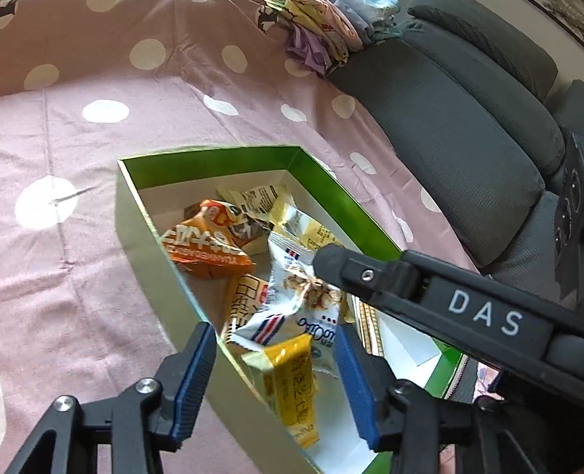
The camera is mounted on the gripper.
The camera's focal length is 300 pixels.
(1) the spot at (86, 377) or the spot at (365, 134) nearer to camera
Solution: The closer one is the spot at (86, 377).
(2) Can you see whether the spot at (384, 95) or the spot at (110, 167) is farther from the camera?
Solution: The farther one is the spot at (384, 95).
(3) Identify the one closer to the camera: the spot at (396, 112) or the spot at (207, 446).
Solution: The spot at (207, 446) is closer to the camera.
(4) How far off is the spot at (91, 163) from whoever took this picture (millimetres)?
Solution: That's 253mm.
